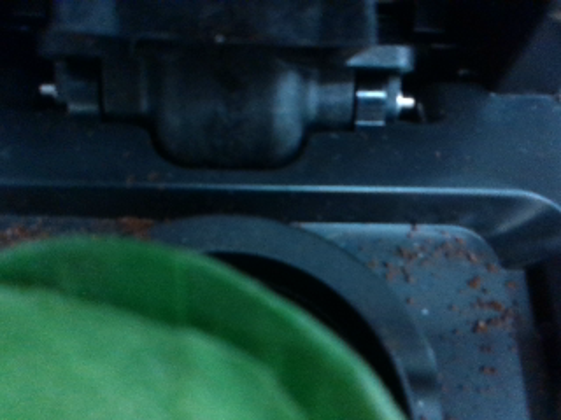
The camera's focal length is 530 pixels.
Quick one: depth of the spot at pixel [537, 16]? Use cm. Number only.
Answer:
7.4
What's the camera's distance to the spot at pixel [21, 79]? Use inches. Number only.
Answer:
3.4
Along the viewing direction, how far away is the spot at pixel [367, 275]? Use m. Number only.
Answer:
0.074
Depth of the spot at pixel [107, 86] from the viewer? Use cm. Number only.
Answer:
8.0
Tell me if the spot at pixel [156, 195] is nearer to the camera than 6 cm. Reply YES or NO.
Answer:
NO
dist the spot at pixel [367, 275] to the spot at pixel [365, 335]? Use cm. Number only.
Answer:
0.8
